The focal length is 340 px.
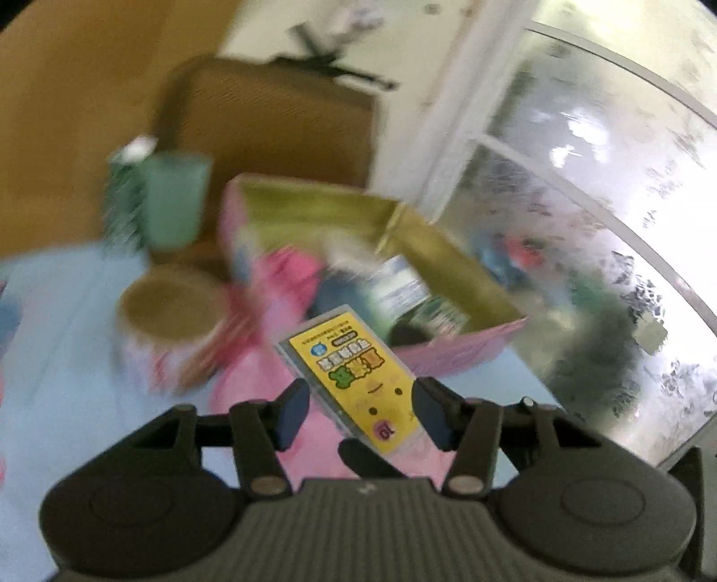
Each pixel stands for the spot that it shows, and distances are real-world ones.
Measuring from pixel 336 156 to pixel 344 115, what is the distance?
6.7 cm

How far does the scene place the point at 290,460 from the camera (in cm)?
21.1

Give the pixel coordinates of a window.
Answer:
(605, 224)

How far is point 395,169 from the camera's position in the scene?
607 millimetres

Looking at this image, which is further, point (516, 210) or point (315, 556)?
point (516, 210)

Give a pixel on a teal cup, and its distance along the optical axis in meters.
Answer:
(175, 197), 0.308 meters

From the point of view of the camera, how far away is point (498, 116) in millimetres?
499

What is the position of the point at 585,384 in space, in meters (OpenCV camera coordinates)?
(0.375, 0.128, 0.476)

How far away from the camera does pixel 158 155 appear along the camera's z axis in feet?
1.00

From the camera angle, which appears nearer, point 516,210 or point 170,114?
point 170,114

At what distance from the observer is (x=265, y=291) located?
262mm

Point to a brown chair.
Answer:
(278, 121)

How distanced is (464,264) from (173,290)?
0.37 metres

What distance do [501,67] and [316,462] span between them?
665mm

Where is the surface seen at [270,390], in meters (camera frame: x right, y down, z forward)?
(-0.076, 0.063, 0.248)

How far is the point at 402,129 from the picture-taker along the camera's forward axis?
545 millimetres

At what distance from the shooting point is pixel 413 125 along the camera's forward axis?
55.5cm

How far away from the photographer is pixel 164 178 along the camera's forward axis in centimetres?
28.9

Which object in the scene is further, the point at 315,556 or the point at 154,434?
the point at 154,434

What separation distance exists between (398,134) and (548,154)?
0.884ft
